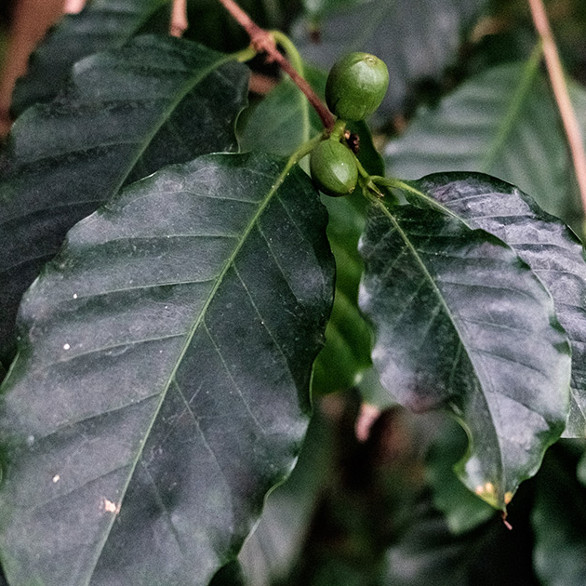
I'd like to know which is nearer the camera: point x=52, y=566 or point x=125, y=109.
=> point x=52, y=566
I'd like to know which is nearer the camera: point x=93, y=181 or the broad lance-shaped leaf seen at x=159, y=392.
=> broad lance-shaped leaf seen at x=159, y=392
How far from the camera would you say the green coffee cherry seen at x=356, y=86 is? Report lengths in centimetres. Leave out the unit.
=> 17.7
